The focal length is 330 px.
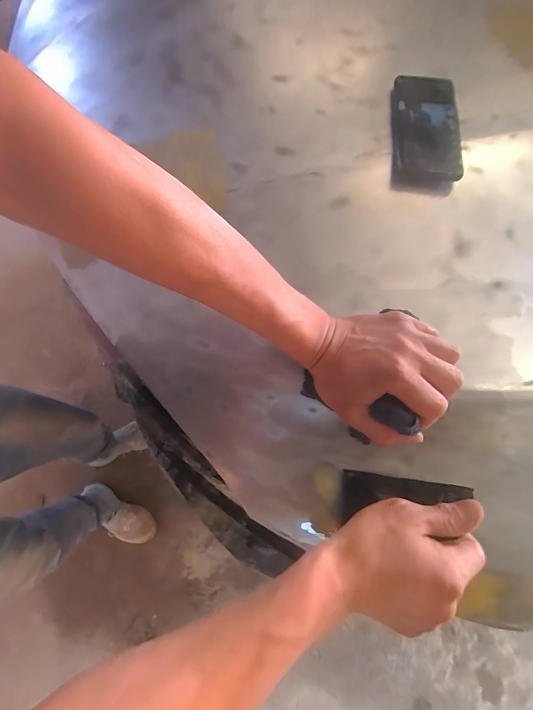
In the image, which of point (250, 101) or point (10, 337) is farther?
point (10, 337)

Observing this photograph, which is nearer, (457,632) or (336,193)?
(336,193)

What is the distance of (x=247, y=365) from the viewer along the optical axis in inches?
14.13

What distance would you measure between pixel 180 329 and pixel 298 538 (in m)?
0.262

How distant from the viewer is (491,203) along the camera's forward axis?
386 millimetres

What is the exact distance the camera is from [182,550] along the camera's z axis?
3.824 feet

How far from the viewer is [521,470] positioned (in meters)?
0.321

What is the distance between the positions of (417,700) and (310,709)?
344 mm

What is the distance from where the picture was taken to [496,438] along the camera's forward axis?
0.323 metres

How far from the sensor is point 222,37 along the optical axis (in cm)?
47.6

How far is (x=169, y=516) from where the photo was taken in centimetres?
120.6

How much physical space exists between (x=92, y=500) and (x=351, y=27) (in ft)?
4.538

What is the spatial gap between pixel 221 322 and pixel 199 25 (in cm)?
47.2

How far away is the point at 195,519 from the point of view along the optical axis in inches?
46.96

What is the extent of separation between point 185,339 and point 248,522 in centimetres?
42.6

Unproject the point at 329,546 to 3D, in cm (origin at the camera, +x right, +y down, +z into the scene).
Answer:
(5.1, 15.2, 25.9)

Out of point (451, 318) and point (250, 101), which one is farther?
point (250, 101)

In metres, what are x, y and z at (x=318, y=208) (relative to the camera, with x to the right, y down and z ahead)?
(0.061, -0.173, 0.385)

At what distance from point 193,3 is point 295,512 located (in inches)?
28.94

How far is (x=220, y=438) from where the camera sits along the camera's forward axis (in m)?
0.357

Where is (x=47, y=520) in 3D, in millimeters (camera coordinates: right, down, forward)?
(-539, 407, 801)

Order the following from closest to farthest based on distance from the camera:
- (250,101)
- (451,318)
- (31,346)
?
1. (451,318)
2. (250,101)
3. (31,346)

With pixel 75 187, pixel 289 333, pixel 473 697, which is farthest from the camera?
pixel 473 697
